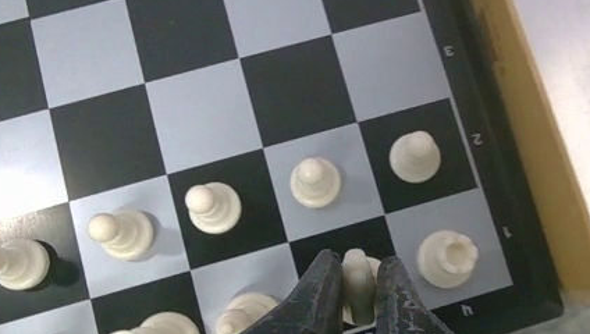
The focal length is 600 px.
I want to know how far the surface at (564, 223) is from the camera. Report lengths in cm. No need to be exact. 17 cm
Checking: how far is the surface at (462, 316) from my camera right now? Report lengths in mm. 181 mm
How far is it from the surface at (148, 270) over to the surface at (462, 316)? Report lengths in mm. 99 mm
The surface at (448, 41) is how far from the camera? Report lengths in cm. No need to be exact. 20 cm
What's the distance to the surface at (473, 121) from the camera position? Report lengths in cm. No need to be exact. 19 cm
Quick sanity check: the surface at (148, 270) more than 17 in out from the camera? no
